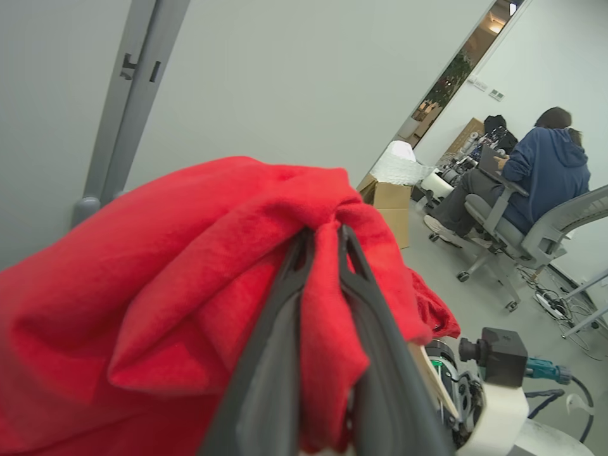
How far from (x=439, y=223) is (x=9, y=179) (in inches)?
80.37

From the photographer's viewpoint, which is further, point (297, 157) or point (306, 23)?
point (297, 157)

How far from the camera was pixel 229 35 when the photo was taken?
500 millimetres

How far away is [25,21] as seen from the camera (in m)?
0.328

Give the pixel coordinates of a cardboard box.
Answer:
(391, 202)

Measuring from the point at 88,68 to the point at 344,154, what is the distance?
0.701 metres

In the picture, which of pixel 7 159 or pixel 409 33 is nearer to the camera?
pixel 7 159

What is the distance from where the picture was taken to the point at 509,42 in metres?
2.732

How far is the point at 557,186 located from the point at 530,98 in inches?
64.59

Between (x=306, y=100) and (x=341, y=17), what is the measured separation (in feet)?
0.584

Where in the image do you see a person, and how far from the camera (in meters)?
(543, 171), 1.521 meters

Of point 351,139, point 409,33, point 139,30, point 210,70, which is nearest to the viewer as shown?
point 139,30

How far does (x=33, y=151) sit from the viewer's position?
43.8 cm

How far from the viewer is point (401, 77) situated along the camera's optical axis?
2.906ft

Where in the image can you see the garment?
(164,266)

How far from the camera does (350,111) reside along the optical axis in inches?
33.08

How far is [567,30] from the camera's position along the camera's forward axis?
7.996 feet

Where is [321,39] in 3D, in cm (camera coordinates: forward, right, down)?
(62.1, 3.5, -38.3)

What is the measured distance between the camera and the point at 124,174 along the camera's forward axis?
22.39 inches

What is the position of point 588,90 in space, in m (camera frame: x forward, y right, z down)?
(2.416, 2.380, -1.152)
